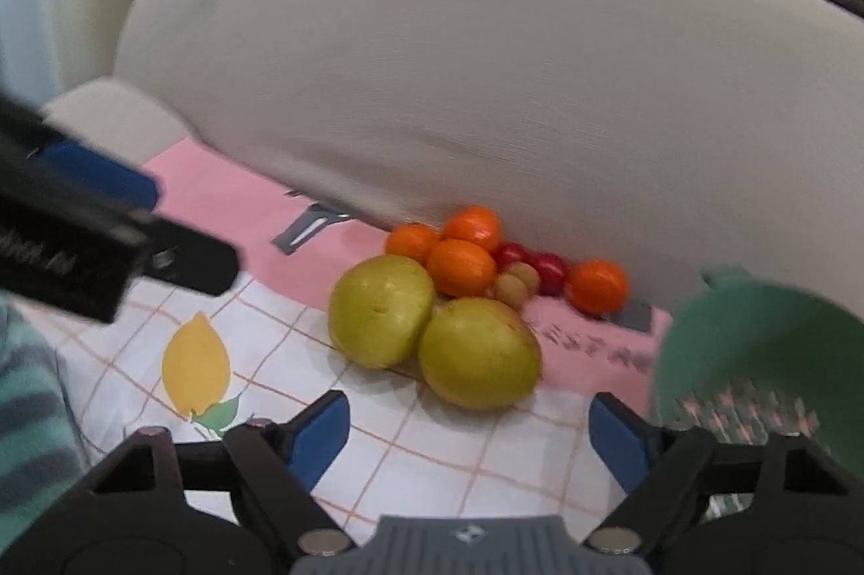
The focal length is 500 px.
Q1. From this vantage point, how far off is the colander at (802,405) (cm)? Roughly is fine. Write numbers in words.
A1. Twenty-six centimetres.

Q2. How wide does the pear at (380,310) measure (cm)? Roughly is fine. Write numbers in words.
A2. Six centimetres.

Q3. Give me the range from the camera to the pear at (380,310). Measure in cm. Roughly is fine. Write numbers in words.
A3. Twenty-six centimetres.

